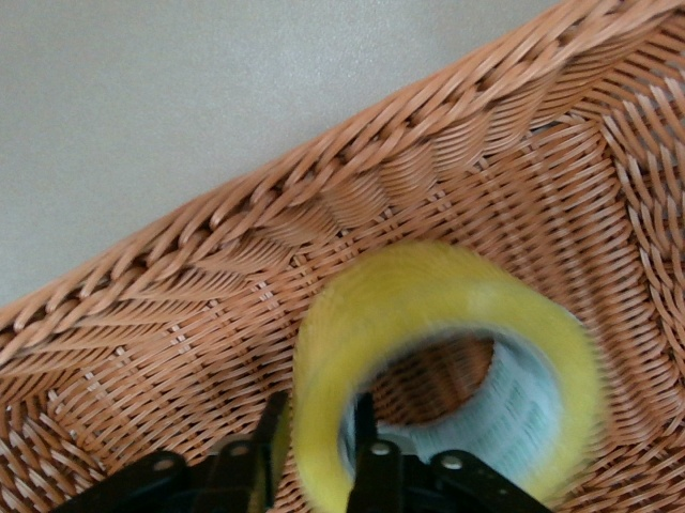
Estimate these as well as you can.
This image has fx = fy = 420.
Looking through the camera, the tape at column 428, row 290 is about 5 inches away.
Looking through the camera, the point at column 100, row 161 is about 7 inches away.
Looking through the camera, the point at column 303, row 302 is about 7 inches away.
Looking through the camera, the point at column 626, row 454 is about 8 inches away.
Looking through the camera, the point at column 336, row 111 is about 7 inches away.
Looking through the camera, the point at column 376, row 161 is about 5 inches away.
